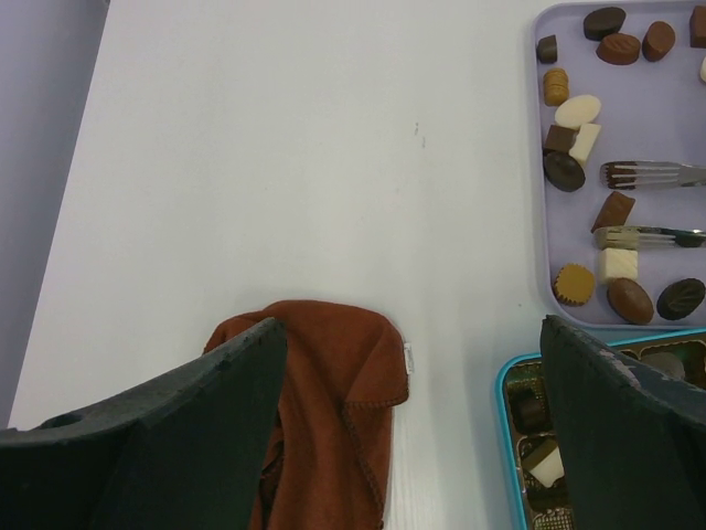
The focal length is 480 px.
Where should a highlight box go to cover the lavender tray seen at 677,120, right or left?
right

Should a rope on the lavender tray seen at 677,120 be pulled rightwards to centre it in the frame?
no

